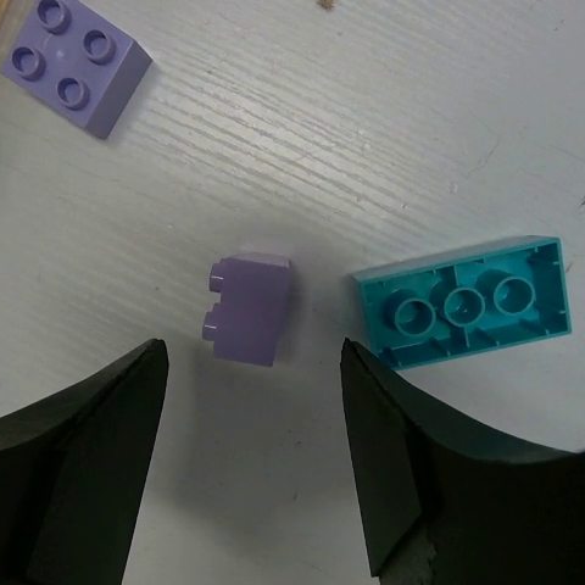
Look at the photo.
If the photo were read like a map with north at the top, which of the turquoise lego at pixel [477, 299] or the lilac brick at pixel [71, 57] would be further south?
The turquoise lego
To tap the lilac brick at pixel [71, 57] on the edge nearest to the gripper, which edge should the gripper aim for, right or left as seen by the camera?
Right
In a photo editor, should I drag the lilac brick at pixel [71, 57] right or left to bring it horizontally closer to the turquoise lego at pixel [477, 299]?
Right
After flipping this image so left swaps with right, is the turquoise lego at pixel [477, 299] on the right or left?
Left
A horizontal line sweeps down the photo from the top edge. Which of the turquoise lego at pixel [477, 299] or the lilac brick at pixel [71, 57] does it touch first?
The lilac brick
